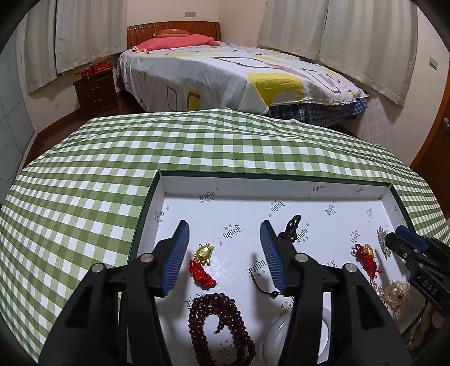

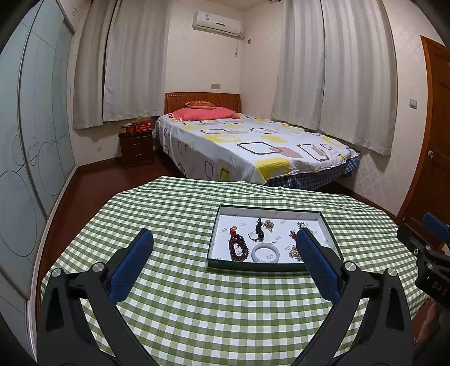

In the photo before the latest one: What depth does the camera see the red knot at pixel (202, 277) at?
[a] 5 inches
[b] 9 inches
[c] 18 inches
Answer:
[a]
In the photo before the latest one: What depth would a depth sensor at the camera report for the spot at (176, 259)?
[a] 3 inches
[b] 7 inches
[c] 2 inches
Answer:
[a]
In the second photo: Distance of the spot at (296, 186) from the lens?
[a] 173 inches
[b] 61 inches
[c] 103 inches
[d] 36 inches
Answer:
[d]
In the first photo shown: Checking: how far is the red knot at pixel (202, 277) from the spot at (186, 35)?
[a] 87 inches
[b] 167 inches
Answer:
[a]
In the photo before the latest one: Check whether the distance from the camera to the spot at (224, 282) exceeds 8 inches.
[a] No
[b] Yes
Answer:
[a]
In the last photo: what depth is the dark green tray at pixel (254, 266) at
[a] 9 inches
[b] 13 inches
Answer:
[b]
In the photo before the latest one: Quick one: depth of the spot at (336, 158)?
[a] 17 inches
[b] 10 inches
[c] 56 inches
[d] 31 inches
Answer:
[b]
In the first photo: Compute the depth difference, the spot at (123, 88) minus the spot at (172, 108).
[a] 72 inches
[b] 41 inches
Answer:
[b]
